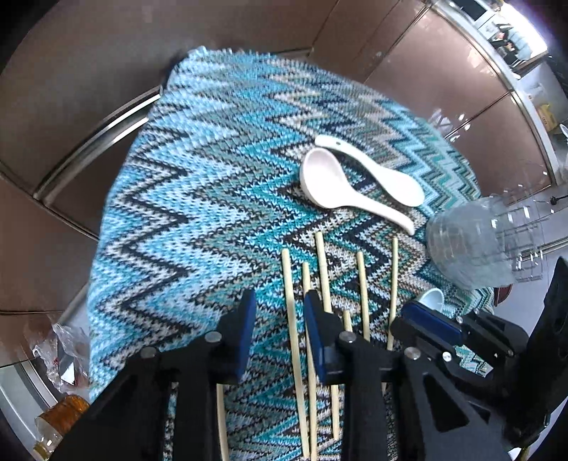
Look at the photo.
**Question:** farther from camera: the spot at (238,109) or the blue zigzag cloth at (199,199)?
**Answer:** The spot at (238,109)

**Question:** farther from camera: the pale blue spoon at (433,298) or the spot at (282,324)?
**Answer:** The pale blue spoon at (433,298)

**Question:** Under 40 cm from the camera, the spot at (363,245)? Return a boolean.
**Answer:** True

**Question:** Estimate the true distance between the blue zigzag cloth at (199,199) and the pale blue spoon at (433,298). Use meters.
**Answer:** 0.229 m

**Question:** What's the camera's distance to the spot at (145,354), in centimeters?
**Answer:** 6.4 cm

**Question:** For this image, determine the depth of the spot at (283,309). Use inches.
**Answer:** 5.9 in

